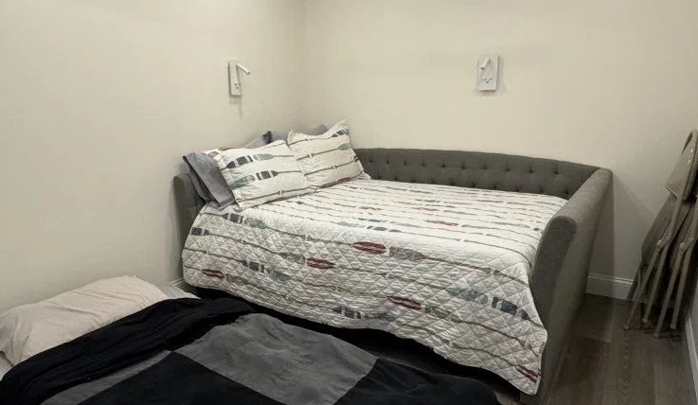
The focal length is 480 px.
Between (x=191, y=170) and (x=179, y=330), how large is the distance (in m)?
1.27

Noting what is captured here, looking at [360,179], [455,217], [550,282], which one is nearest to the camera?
[550,282]

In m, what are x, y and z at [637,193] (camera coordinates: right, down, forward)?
(1.77, -0.05, 3.09)

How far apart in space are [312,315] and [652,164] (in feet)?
7.36

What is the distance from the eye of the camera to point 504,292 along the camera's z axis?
2.02 metres

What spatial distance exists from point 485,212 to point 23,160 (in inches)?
94.2

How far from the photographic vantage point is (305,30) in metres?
4.10

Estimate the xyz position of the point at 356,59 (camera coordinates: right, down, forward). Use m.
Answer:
(0.05, -1.15, 3.92)

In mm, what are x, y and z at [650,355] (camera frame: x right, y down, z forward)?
(1505, 773, 2497)

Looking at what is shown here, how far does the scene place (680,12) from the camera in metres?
2.85

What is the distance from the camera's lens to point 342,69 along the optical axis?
3996mm

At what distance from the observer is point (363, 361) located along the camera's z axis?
5.76ft

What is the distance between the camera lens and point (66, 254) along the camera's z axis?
246 centimetres

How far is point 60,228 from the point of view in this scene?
2421 mm

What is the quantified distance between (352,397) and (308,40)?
327cm

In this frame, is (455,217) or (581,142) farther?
(581,142)

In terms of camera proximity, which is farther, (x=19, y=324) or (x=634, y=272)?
(x=634, y=272)

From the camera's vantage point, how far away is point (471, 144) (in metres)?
3.57

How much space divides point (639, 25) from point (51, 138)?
3317 millimetres

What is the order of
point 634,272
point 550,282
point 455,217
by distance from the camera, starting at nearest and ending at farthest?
point 550,282
point 455,217
point 634,272

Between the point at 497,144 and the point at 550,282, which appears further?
the point at 497,144

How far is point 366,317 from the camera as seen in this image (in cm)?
238

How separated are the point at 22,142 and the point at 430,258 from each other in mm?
1995
